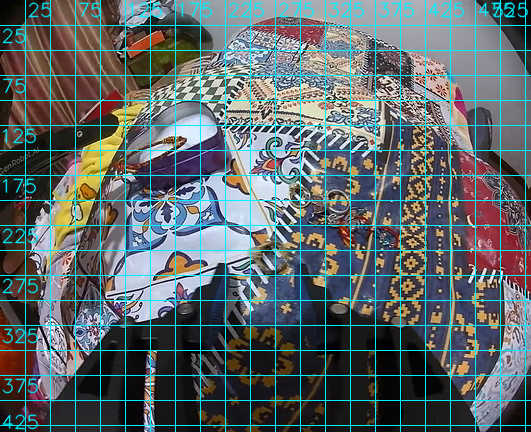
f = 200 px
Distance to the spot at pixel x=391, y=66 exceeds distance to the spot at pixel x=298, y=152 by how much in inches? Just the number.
7
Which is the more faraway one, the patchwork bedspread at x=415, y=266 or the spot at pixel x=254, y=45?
spot at pixel x=254, y=45
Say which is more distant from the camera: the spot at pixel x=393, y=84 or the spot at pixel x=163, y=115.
spot at pixel x=393, y=84
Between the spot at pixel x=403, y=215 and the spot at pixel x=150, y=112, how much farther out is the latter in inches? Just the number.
4
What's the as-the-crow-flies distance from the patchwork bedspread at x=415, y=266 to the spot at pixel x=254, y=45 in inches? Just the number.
24
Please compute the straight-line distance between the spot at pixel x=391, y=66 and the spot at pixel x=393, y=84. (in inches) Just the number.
3
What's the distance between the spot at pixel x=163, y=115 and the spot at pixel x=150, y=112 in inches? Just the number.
3
